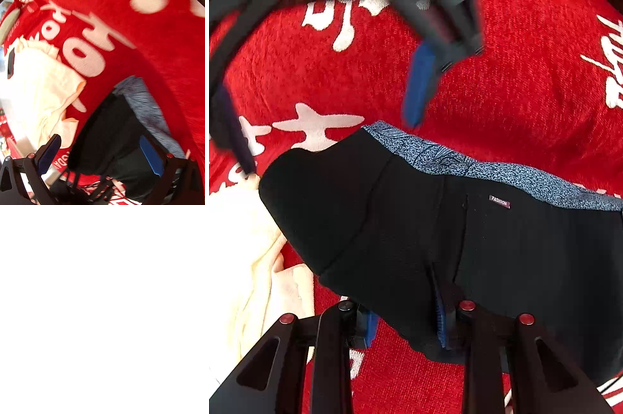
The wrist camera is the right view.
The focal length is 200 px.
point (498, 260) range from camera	15.9 centimetres
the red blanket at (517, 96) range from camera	17.0 centimetres
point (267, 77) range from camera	18.0 centimetres
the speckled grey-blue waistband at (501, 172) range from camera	20.0 centimetres
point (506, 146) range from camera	22.7 centimetres
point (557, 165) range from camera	22.4 centimetres
